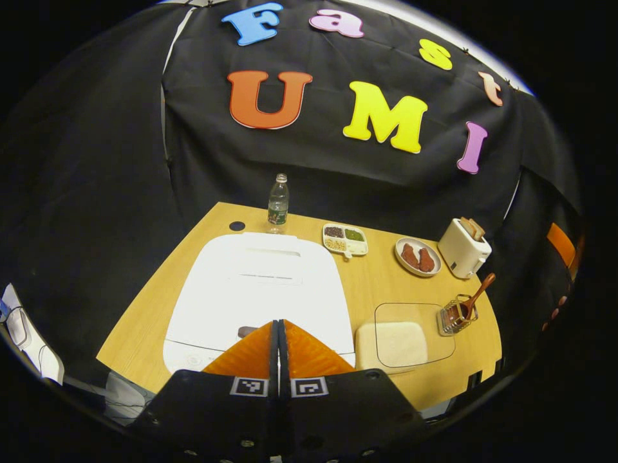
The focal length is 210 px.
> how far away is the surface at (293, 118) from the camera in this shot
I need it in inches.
25.6 inches
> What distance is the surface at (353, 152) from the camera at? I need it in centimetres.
72.8 centimetres
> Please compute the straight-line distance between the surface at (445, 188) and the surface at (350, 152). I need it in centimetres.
48.8 centimetres
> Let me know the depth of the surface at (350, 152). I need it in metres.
0.726 metres
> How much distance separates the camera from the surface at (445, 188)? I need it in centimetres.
77.7 centimetres
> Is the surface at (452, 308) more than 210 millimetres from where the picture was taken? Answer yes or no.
Yes
